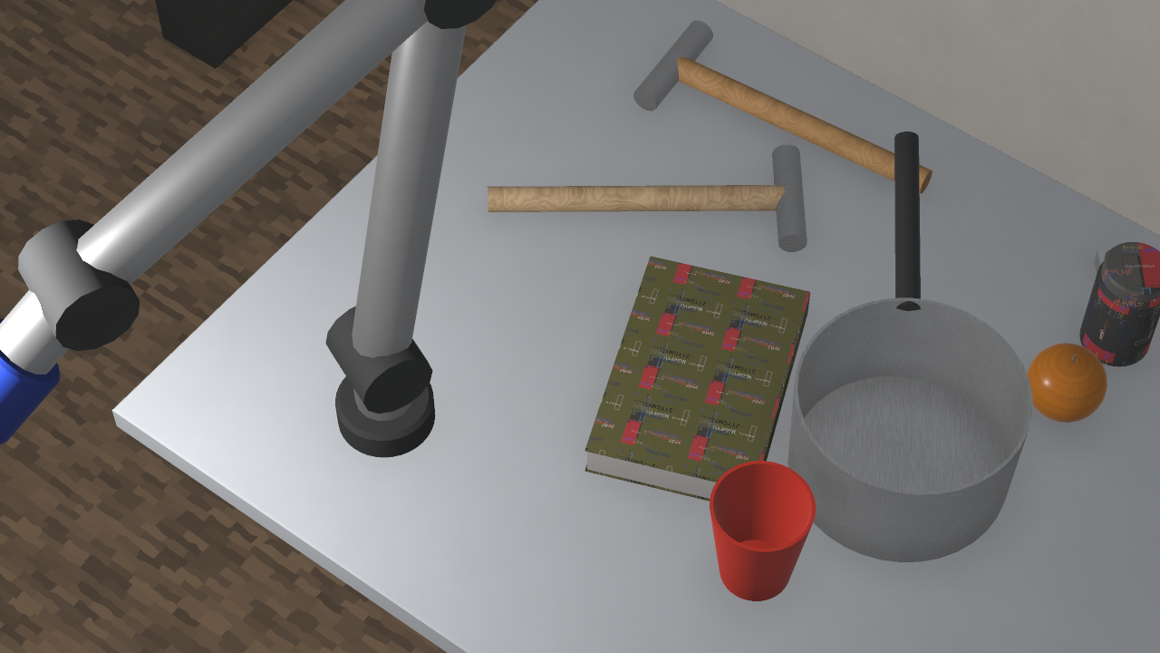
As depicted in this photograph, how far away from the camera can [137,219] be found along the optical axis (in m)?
1.66

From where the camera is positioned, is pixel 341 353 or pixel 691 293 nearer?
pixel 341 353

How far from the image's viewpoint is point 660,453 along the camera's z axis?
1.99 metres

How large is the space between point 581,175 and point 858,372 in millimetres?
349

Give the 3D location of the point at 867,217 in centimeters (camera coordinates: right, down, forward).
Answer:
(27.4, -10.4, 218.2)

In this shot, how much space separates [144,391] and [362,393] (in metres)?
0.24

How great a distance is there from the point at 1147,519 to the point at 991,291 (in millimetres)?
269

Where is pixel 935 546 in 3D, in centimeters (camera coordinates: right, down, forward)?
(30.2, 18.7, 194.3)

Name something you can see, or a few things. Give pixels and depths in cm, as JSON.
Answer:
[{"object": "hammer", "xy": [758, 104], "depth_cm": 223.6}, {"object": "cup", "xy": [760, 521], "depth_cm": 195.1}]

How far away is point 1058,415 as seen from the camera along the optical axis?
2.01 metres

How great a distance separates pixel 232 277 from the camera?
3.17 m

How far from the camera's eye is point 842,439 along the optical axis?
203.0 cm

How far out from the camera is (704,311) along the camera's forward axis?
2076 mm

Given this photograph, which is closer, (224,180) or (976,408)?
(224,180)

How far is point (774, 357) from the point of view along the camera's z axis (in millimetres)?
2045

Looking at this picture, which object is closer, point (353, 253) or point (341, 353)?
point (341, 353)

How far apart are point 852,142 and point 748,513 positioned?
442 mm

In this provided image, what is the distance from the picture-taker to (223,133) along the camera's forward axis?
1649 mm
